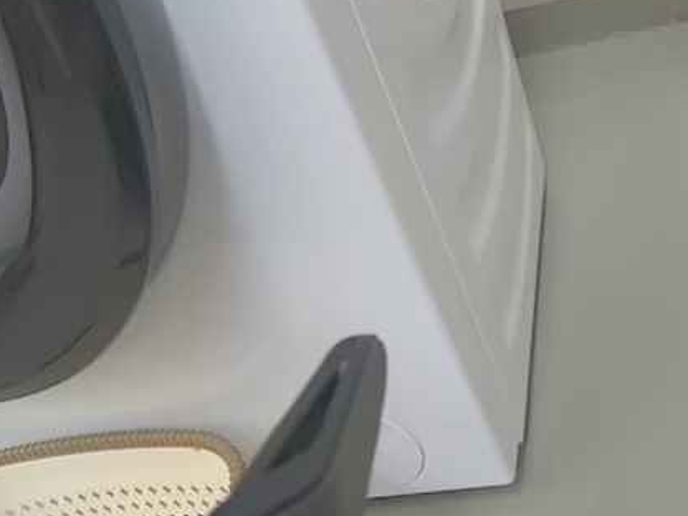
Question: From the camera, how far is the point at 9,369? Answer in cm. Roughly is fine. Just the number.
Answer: 51

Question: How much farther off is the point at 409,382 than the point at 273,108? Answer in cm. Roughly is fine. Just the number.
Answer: 11

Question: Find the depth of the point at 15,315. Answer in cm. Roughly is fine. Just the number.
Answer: 47

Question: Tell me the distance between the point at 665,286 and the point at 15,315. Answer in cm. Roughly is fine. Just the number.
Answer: 49

